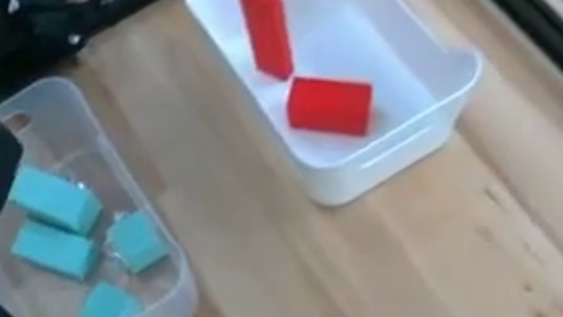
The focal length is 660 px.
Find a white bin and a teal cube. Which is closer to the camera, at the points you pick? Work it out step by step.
White bin: at (362, 43), depth ≈ 54.2 cm
Teal cube: at (134, 239), depth ≈ 46.9 cm
Depths: 46.9 < 54.2
Closer: teal cube
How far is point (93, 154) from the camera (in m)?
0.537
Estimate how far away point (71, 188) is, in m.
0.489
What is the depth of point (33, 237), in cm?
49.5
